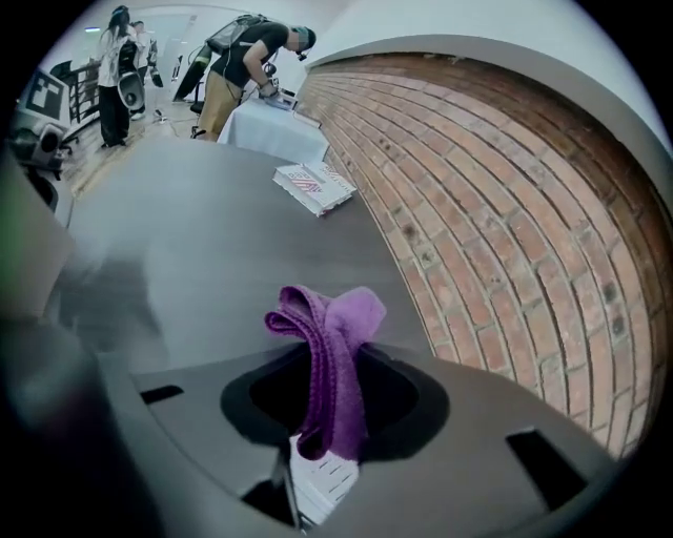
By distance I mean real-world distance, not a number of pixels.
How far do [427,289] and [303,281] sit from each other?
333 mm

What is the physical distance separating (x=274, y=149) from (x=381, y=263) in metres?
0.947

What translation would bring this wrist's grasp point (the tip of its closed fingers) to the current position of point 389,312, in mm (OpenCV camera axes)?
(136, 56, 243)

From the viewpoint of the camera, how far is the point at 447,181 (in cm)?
35.2

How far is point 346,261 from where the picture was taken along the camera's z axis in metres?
0.366

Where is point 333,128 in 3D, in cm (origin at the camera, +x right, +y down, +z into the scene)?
(-0.3, -93.6, 88.1)

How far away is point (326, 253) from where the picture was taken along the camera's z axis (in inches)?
13.56

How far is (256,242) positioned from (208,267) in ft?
0.304

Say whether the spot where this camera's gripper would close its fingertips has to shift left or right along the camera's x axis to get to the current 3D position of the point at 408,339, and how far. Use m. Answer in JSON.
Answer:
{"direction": "right", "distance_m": 0.182}

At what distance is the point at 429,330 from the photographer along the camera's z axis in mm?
376

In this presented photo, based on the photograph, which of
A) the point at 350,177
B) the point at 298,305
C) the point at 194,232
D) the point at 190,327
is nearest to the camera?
the point at 298,305

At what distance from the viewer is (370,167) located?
23.51 inches

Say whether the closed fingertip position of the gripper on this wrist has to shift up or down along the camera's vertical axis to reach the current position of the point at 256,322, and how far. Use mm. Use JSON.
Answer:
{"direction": "down", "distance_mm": 25}

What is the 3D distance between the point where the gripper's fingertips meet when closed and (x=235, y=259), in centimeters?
20.7

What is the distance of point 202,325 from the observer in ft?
0.527

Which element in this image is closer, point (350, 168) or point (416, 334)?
point (416, 334)

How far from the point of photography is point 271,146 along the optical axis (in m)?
0.796

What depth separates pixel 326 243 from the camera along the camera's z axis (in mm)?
363

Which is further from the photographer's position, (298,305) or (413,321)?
(413,321)

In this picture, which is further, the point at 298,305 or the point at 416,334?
the point at 416,334

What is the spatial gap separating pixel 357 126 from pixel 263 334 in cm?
99.9

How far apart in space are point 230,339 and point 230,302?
2.05 inches

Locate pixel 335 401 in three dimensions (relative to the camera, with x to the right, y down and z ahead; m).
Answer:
(0.001, 0.076, 0.073)

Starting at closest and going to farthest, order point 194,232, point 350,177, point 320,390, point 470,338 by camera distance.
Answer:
point 320,390
point 194,232
point 470,338
point 350,177

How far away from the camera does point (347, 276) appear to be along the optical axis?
340mm

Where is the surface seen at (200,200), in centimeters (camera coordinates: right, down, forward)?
(-26.3, -12.9, 24.4)

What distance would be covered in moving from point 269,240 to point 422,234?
0.399 meters
